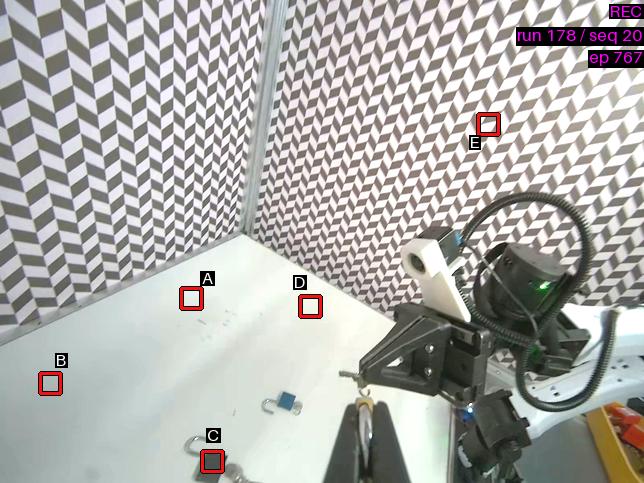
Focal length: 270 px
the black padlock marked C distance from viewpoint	14.7 inches
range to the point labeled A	24.0 inches
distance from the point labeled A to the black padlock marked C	12.4 inches
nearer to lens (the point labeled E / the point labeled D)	the point labeled E
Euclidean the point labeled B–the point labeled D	17.3 inches
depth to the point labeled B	16.7 inches
